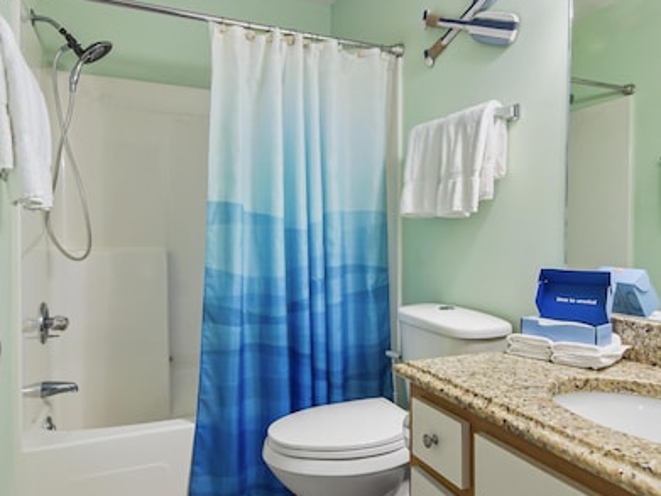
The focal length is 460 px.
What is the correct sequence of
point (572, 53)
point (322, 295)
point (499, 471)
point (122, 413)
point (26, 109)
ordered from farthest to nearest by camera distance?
point (122, 413)
point (322, 295)
point (572, 53)
point (26, 109)
point (499, 471)

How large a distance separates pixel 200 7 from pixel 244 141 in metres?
1.10

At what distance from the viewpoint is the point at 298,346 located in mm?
1814

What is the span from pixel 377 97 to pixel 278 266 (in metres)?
0.84

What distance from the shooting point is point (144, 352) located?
226cm

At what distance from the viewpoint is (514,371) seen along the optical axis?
93 cm

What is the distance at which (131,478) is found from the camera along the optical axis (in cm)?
163

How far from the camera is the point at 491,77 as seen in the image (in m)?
1.53

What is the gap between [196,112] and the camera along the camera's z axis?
2387 millimetres

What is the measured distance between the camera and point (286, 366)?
5.82ft

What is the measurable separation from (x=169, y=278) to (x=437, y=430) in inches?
72.5

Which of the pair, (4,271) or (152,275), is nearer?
(4,271)

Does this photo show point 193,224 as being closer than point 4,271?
No

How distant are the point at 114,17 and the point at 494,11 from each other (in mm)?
1738

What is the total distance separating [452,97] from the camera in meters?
1.71

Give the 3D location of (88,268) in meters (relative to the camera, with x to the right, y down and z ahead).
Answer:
(-1.16, 0.10, 2.17)

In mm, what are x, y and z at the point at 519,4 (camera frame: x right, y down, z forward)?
(574, -739, 1408)

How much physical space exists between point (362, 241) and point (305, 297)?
35 cm

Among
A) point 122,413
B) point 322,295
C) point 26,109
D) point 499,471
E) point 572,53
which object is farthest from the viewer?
point 122,413

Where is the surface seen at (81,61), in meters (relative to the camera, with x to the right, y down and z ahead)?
(-1.01, -0.75, 1.85)

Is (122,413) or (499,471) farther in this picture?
(122,413)

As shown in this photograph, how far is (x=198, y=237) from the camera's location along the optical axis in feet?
7.97

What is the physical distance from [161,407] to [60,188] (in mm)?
1166
